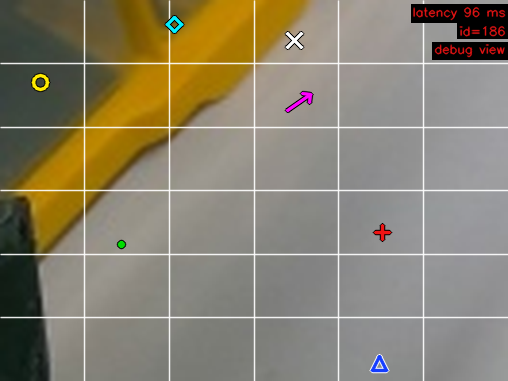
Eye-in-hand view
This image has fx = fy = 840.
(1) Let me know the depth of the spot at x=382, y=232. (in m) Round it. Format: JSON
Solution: {"estimate_m": 0.24}
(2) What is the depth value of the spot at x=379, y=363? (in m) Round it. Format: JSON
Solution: {"estimate_m": 0.22}
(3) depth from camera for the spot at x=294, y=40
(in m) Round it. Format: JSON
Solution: {"estimate_m": 0.29}
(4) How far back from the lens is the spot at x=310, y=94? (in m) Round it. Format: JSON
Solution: {"estimate_m": 0.28}
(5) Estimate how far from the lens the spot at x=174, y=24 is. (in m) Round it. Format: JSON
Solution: {"estimate_m": 0.26}
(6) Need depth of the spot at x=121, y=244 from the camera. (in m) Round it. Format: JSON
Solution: {"estimate_m": 0.25}
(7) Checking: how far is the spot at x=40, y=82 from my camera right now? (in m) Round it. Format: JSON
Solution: {"estimate_m": 0.23}
